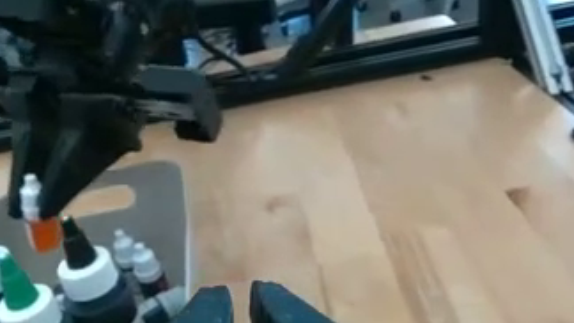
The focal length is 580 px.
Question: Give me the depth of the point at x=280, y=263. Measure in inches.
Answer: About 16.1 inches.

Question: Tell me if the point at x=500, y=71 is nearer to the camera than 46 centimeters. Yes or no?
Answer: No.

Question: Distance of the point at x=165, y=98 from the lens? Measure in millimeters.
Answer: About 309 millimeters.

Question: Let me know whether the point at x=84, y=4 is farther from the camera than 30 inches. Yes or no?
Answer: No.

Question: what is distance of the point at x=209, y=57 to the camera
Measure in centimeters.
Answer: About 71.2 centimeters.

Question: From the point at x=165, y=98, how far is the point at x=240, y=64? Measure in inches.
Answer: About 15.5 inches.

